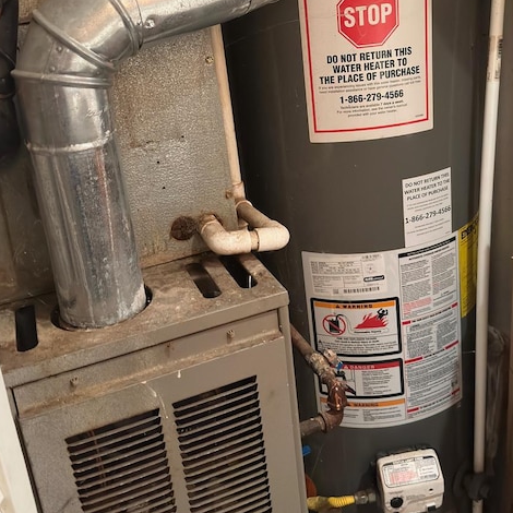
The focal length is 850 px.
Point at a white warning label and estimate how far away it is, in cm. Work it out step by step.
Pixel: (391, 330)
Endpoints: (371, 253), (410, 419)
Size in the image = sqrt((410 - 371)**2 + (419 - 253)**2) = 171 px
Real size ~ 33.8 cm
Depth = focal length * real size / size in the image = 850 * 33.8 / 171 = 168.0 cm
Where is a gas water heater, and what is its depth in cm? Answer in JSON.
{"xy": [378, 183], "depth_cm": 158.0}
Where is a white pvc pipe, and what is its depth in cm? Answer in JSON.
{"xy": [484, 245], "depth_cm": 173.0}
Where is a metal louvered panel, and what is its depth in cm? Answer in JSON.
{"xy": [228, 492], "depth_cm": 138.0}
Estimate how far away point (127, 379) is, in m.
1.28
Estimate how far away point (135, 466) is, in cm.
131.3
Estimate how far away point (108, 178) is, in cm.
126.8
